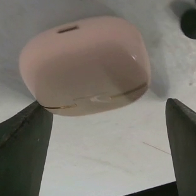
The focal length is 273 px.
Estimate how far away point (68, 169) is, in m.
0.207
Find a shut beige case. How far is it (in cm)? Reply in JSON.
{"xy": [86, 64], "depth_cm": 10.5}
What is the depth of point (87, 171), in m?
0.210
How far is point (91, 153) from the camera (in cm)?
19.2
